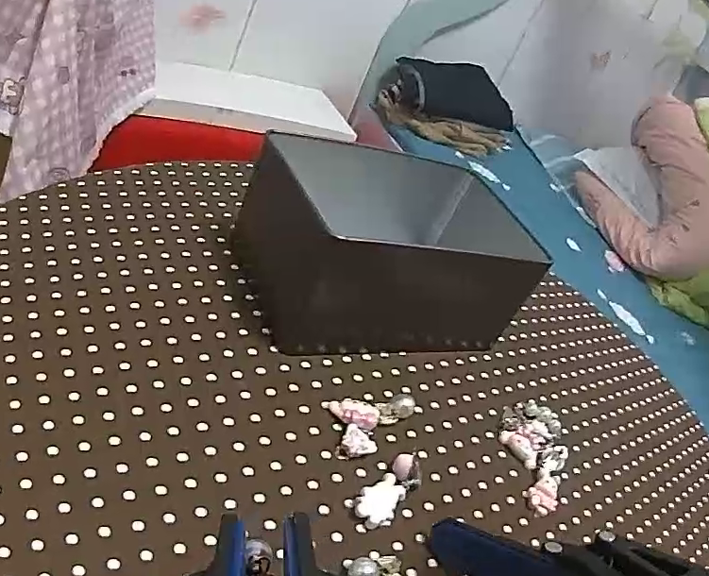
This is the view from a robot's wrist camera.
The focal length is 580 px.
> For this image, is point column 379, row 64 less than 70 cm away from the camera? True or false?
false
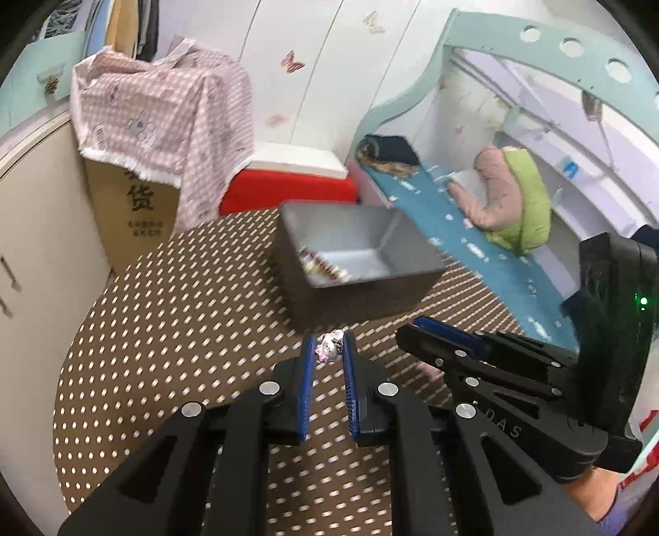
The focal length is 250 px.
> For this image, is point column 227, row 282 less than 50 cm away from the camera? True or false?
true
